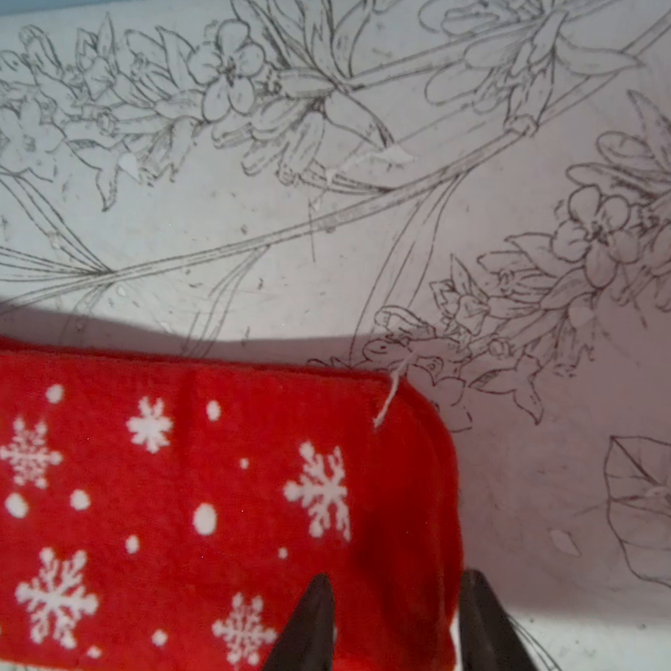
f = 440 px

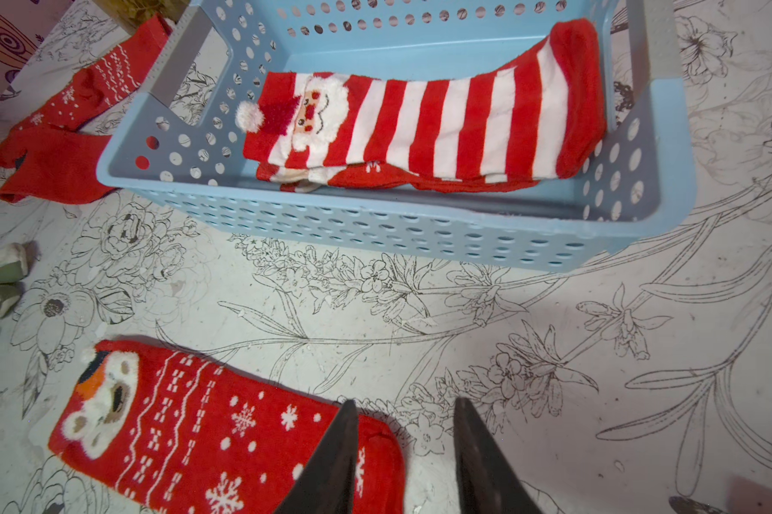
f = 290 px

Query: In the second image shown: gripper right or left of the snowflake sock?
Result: left
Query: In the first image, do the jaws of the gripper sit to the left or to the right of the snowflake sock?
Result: right
